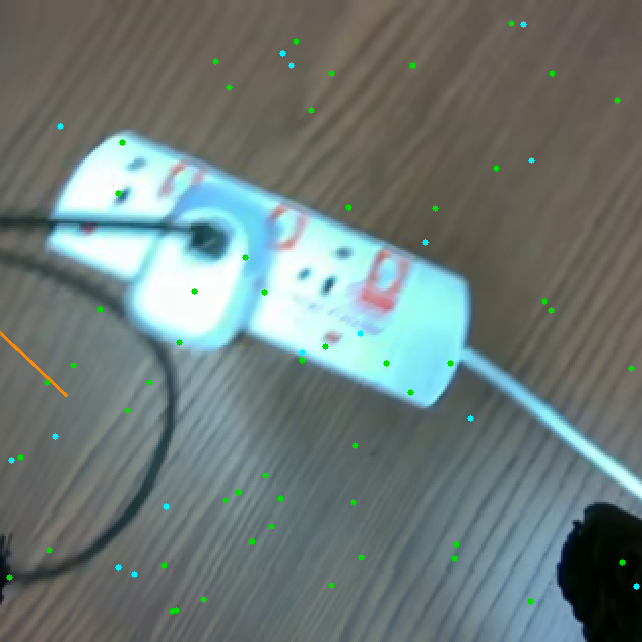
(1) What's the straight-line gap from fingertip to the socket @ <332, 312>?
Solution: 18.6 centimeters
